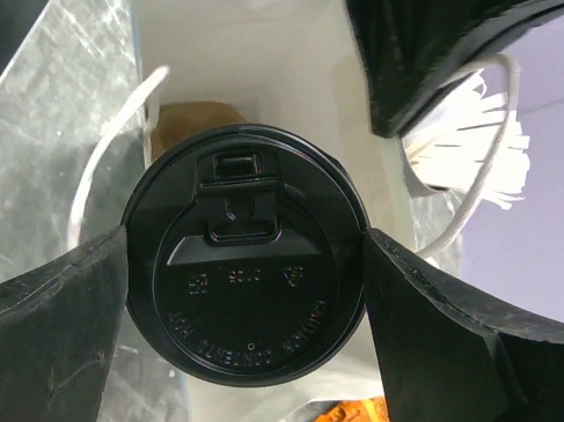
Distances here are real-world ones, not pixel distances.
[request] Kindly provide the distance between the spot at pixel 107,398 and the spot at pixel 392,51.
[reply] Close to 376 millimetres.
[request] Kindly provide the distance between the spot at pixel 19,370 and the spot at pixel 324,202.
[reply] Close to 93 millimetres.
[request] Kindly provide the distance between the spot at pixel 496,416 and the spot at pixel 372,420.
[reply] Close to 534 millimetres.
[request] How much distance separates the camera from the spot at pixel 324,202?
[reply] About 144 millimetres from the camera.
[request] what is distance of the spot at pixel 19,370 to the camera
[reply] It's roughly 81 millimetres from the lens.
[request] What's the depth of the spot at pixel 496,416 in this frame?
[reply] 66 millimetres or so.
